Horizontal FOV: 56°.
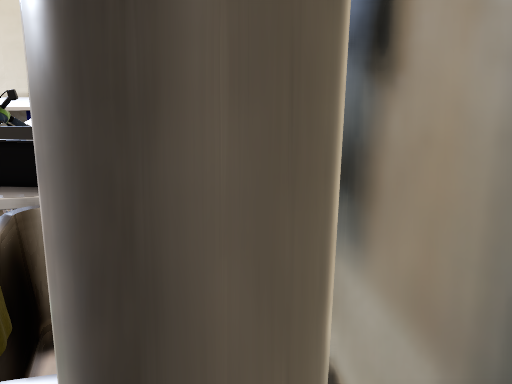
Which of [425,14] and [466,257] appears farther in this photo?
[425,14]

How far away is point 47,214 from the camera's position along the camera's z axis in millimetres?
158

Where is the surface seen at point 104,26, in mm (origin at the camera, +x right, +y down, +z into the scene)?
(-40, -44, 127)

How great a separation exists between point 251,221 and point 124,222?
1.46 inches

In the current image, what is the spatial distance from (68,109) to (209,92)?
0.136ft

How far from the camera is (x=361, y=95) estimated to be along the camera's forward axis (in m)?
0.347

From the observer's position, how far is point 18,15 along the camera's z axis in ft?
10.735

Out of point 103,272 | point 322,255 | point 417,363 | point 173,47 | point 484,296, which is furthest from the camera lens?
point 417,363

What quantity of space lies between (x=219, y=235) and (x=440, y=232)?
170 mm

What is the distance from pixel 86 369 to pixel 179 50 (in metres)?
0.108

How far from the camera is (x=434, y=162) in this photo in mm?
269

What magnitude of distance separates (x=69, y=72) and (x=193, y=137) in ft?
0.129

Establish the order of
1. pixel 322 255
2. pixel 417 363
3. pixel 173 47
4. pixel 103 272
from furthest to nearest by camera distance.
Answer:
1. pixel 417 363
2. pixel 322 255
3. pixel 103 272
4. pixel 173 47

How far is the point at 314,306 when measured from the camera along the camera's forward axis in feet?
0.562

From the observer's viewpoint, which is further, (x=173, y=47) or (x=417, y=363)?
(x=417, y=363)

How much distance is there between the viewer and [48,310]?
0.849 meters

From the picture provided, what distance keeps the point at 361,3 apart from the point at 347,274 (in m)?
0.204

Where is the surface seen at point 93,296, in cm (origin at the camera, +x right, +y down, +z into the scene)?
(-5.1, 3.3, 15.0)

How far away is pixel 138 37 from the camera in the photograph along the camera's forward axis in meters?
0.126

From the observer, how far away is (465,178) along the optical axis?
24.5 cm

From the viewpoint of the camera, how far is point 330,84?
0.154m

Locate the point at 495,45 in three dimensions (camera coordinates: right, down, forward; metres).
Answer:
(0.110, -0.067, 0.221)
